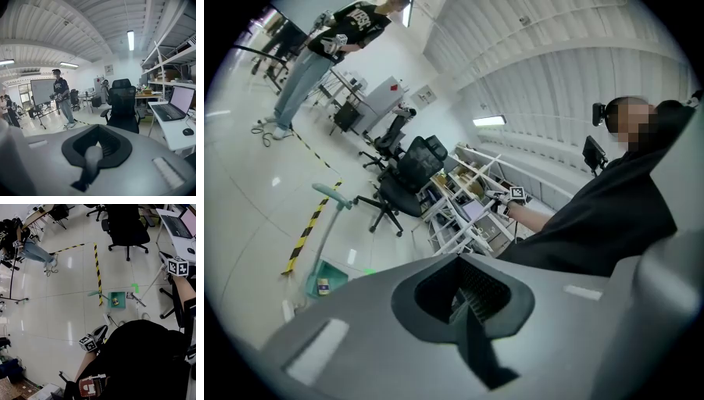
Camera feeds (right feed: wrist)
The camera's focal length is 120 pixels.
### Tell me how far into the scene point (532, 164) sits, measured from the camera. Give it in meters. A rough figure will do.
2.42 m

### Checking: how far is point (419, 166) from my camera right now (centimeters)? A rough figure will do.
142 cm

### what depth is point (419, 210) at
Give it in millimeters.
1259 mm

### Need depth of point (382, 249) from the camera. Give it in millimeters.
1009 mm

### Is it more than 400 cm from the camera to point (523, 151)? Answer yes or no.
no

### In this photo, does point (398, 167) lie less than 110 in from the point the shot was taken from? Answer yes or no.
yes

